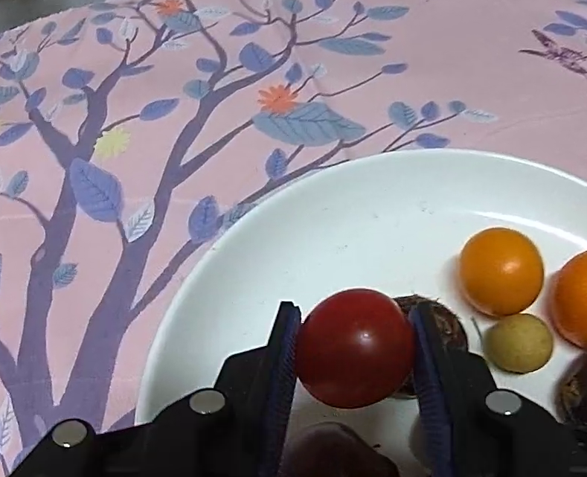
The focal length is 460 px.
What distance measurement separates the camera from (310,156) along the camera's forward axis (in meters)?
0.26

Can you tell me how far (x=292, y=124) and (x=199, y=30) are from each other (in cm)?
15.4

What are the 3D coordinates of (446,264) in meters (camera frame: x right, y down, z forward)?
(0.070, 0.013, 0.203)

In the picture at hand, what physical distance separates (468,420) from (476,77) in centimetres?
30.0

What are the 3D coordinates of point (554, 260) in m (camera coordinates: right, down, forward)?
(0.128, 0.013, 0.199)

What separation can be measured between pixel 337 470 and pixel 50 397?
130 mm

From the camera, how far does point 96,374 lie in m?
0.18

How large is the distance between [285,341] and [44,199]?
0.20 meters

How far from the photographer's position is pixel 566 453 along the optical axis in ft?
0.20

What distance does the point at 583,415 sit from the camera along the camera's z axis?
0.14 metres

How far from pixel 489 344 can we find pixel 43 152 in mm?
279

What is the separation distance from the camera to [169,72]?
0.31 metres

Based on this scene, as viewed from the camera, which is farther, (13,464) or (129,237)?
(129,237)

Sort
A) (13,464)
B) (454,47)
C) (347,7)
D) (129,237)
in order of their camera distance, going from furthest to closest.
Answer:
(347,7) > (454,47) > (129,237) > (13,464)

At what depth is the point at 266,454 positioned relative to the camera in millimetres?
77

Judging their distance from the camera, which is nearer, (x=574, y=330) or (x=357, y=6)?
(x=574, y=330)

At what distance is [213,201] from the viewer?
0.24 m

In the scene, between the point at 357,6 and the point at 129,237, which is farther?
the point at 357,6

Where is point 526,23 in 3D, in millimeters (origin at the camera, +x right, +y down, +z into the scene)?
(225, -211, 372)

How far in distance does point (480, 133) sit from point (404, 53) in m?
0.11

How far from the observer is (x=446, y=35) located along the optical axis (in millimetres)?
354

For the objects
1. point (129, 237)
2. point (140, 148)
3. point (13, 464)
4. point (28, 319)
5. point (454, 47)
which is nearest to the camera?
point (13, 464)

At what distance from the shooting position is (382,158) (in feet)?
0.70
